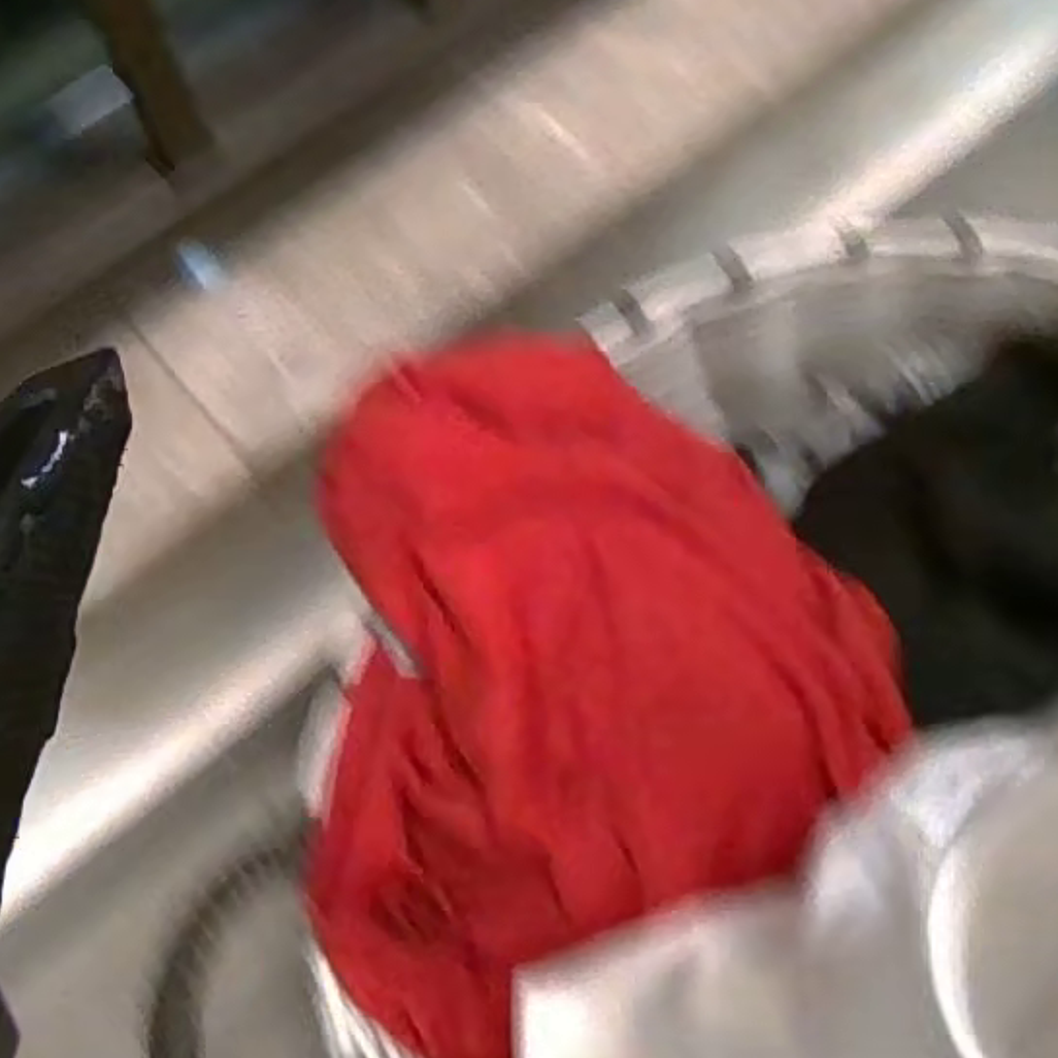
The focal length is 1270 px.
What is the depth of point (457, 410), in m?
0.389
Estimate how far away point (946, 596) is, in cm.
39.8
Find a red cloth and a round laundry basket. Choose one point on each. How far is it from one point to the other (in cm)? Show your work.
Red cloth: pixel (593, 775), depth ≈ 34.4 cm
Round laundry basket: pixel (800, 334), depth ≈ 47.6 cm
Difference across the image ≈ 15.8 cm
Depth difference = 47.6 - 34.4 = 13.2 cm
Total distance = √(difference across the image² + depth difference²) = √(15.8² + 13.2²) = 20.6 cm
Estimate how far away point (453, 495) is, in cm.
37.3
